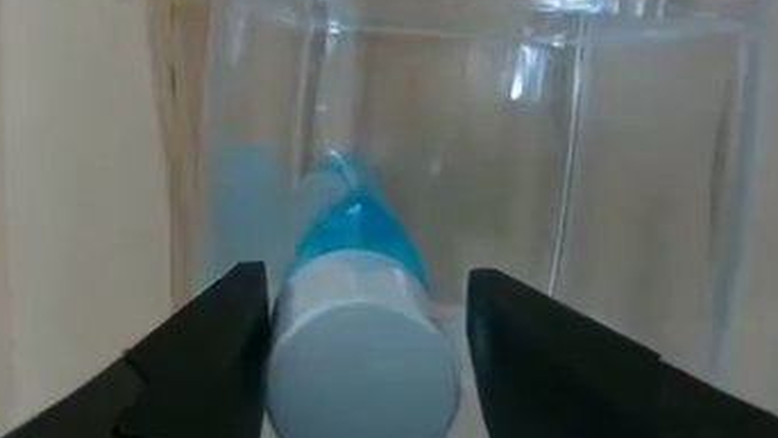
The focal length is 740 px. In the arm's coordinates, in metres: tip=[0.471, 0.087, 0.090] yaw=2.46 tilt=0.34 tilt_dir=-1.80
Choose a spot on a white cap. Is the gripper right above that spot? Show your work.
White cap: at (350, 330)
Where the gripper would land: (369, 297)
Gap right in the image ≈ 0.000 m
Gap up in the image ≈ 0.003 m
Image right, in the arm's axes = (cos(yaw), sin(yaw)) = (cos(2.46), sin(2.46)) = (-0.777, 0.630)
Image up, in the arm's axes = (-sin(yaw), cos(yaw)) = (-0.630, -0.777)
Move = gap right * image right + gap up * image up = 0.000 * (-0.777, 0.630) + 0.003 * (-0.630, -0.777) = (-0.002, -0.002) m
Goal = tip + move = (0.471, 0.087) + (-0.002, -0.002) = (0.469, 0.085) m
Length of the move = sqrt((-0.002)^2 + (-0.002)^2) = 0.003 m
Lined up (within 0.02 m)? 0.003 < 0.02, so yes
